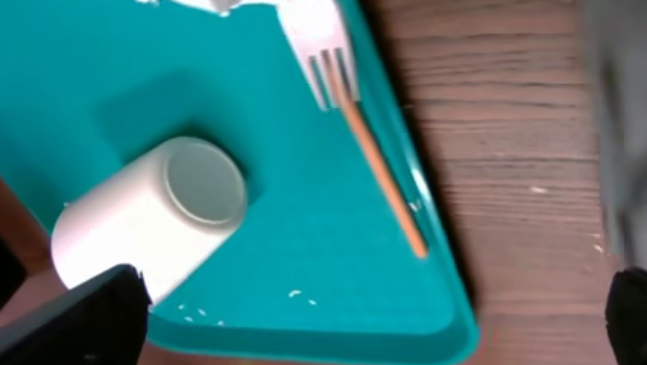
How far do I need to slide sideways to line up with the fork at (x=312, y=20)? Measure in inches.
Left 1.1in.

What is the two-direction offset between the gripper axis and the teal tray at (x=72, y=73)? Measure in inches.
Left 6.9in and down 1.0in.

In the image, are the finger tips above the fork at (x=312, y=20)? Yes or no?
No.

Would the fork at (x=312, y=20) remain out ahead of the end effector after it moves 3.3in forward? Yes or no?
Yes.

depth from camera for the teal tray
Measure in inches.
Around 11.0in.

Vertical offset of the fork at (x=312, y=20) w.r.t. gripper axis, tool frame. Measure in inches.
Up 0.8in.

